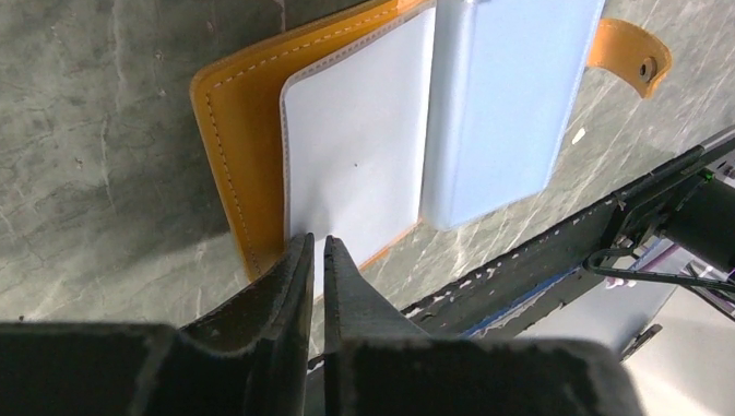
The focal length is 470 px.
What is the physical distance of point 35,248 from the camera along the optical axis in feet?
0.372

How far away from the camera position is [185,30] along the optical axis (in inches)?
4.11

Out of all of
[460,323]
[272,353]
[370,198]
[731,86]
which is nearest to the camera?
[272,353]

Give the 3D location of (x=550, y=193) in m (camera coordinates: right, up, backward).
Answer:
(0.106, 0.008, -0.280)

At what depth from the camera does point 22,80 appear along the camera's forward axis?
91mm

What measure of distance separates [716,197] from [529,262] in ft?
0.630

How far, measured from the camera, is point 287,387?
0.084 m

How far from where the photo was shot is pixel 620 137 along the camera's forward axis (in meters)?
0.292

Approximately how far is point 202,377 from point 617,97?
273 millimetres

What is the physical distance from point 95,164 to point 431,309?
20.5 cm

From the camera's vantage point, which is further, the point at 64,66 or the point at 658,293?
the point at 658,293

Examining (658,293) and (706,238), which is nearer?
(706,238)

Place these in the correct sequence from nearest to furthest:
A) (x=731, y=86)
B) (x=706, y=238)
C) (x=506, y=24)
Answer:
1. (x=506, y=24)
2. (x=731, y=86)
3. (x=706, y=238)

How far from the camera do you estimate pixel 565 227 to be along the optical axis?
12.77 inches

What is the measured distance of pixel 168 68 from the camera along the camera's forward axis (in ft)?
0.352

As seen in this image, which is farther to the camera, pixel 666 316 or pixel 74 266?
pixel 666 316

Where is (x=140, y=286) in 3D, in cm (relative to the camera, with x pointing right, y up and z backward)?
(-7.0, -2.4, -14.1)

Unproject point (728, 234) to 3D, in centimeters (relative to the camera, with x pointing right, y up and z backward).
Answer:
(27.9, -2.0, -38.1)

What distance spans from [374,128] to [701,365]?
1075mm

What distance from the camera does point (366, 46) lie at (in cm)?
12.2

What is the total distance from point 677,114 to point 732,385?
861 millimetres

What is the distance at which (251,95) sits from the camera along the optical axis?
11.0cm

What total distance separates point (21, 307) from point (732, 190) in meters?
0.475
